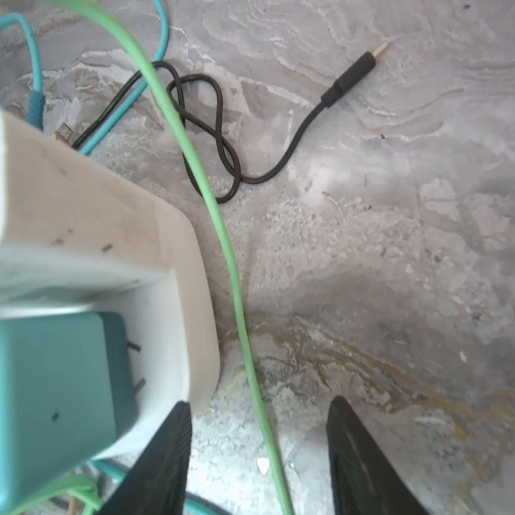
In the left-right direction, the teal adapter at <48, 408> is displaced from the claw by 0.052 meters left.
